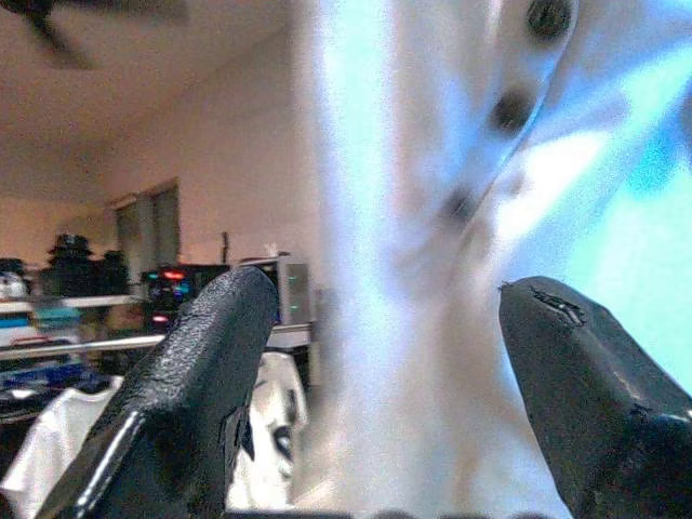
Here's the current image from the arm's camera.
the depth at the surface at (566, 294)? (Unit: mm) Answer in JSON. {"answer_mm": 81}
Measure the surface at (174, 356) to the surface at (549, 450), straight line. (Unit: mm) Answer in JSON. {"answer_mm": 67}
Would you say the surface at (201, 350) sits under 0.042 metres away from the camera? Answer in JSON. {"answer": false}
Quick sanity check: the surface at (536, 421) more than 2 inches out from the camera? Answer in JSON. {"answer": true}
